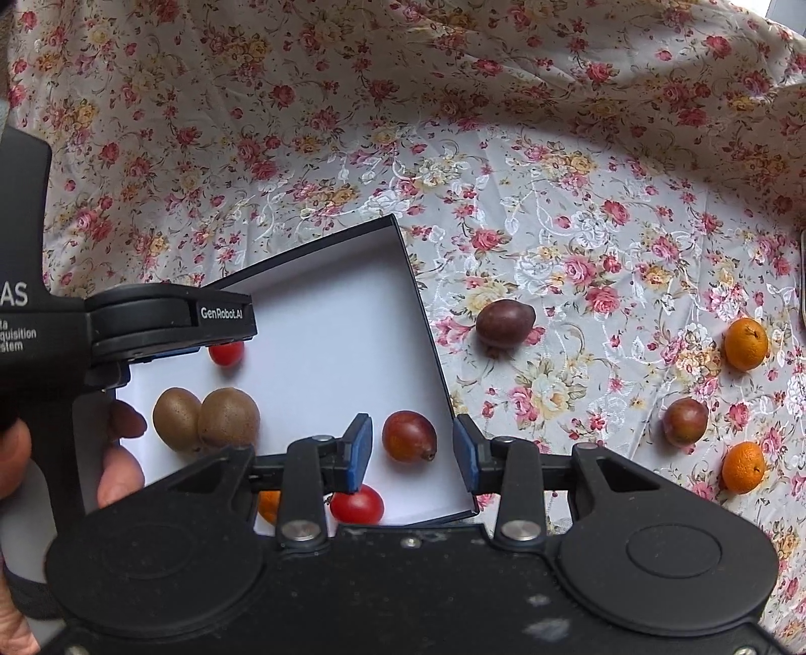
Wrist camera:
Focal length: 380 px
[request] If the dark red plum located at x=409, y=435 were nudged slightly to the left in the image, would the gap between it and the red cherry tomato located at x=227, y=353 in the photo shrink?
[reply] yes
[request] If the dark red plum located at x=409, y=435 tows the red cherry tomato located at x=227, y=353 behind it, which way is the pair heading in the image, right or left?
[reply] right
